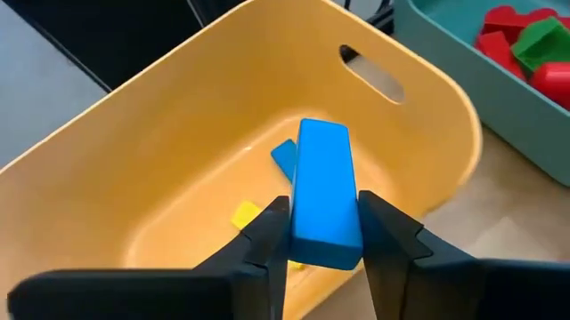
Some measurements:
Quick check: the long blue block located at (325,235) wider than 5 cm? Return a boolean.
false

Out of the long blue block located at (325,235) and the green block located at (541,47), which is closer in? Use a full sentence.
Of the long blue block located at (325,235) and the green block located at (541,47), the shallower in depth is the long blue block.

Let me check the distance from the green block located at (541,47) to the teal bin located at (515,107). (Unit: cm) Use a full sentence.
In the real scene, the green block located at (541,47) and the teal bin located at (515,107) are separated by 6.6 cm, point to point.

